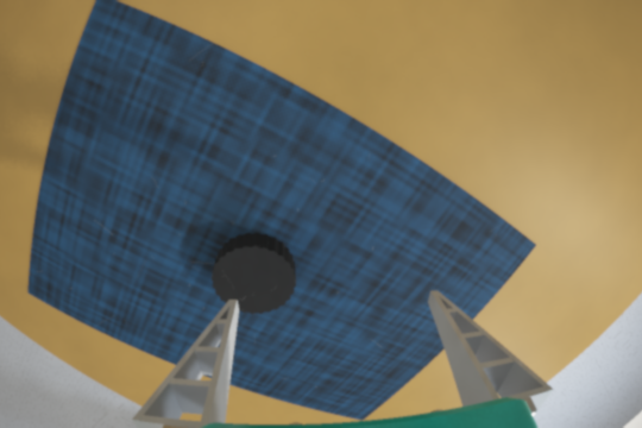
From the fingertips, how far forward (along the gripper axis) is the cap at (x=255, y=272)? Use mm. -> 57mm.
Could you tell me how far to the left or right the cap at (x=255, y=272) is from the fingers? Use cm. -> Left by 4cm.
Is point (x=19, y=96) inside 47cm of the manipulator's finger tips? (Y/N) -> Y.
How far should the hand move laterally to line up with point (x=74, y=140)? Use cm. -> Left by 15cm.
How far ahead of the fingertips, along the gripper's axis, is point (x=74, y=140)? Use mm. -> 70mm.
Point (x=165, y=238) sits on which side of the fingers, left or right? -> Left.
